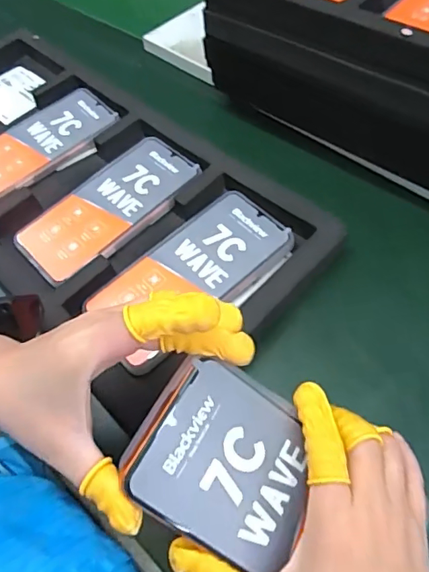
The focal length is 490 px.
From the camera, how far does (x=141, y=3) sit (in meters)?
0.97

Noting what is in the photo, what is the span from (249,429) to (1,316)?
17.5 centimetres

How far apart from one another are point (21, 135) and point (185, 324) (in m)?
0.37

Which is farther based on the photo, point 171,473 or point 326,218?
point 326,218

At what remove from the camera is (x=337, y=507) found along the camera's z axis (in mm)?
235

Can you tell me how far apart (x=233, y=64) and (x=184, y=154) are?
98mm

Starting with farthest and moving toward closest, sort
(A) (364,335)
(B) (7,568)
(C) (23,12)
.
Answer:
(C) (23,12), (A) (364,335), (B) (7,568)

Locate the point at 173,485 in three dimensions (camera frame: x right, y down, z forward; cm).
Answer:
(-1.9, 9.1, 24.0)

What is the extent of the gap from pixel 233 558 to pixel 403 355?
7.56 inches

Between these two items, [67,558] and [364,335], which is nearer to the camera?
[67,558]

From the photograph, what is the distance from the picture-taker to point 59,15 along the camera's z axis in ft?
2.15

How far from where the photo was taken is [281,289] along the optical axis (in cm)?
36.9

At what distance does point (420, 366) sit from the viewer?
1.199ft

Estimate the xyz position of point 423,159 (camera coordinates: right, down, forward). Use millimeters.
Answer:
(168, -103, 391)

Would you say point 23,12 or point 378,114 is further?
point 23,12

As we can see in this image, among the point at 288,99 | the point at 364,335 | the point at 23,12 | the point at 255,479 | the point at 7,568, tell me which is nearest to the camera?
the point at 7,568

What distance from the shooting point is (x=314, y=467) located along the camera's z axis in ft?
0.80

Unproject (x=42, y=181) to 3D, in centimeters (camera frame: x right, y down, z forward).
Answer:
(-16.9, -10.4, 47.3)

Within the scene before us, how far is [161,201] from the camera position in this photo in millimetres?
429

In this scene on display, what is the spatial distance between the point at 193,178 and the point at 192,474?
0.877 ft

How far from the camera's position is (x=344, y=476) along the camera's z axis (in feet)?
0.79

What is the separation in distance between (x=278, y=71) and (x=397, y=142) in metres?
0.12

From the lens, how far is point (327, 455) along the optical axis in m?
0.25
